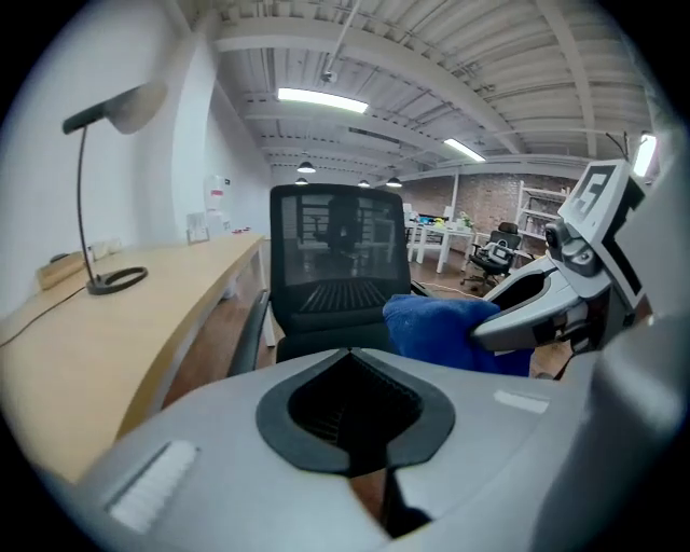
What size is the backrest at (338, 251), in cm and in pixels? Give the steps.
Actual span: about 52.9 cm
Opposite edges: (335, 185), (343, 326)
Span in the image = sqrt((343 - 335)^2 + (326 - 185)^2) = 141 px
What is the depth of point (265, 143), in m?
3.482
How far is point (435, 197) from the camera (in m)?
4.726
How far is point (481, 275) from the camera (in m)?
2.640
